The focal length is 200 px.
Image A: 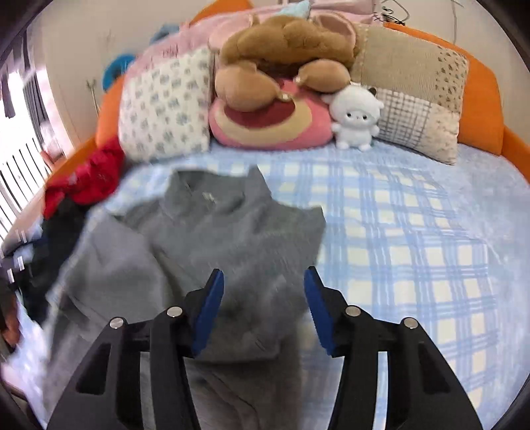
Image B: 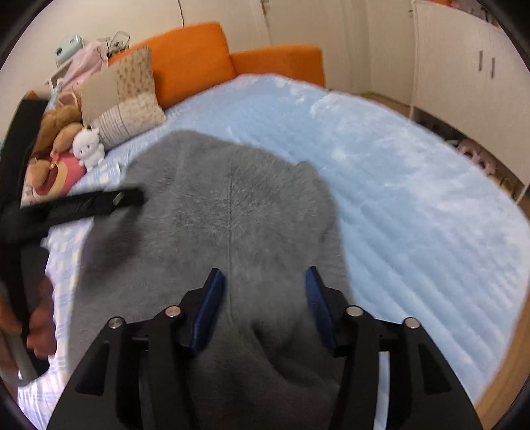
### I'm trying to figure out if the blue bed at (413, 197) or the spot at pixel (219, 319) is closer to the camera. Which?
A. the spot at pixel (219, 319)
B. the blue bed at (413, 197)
A. the spot at pixel (219, 319)

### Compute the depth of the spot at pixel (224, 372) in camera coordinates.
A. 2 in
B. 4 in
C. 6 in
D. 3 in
D. 3 in

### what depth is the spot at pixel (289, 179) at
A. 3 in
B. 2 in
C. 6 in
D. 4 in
C. 6 in

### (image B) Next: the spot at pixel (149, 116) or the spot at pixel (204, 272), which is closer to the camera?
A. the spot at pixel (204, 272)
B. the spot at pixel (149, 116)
A. the spot at pixel (204, 272)

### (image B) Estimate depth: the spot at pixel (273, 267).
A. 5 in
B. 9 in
A. 5 in

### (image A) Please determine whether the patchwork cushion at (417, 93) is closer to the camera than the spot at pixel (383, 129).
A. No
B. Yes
B. Yes

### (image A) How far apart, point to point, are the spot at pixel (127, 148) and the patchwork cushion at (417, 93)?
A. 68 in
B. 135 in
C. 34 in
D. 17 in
C. 34 in

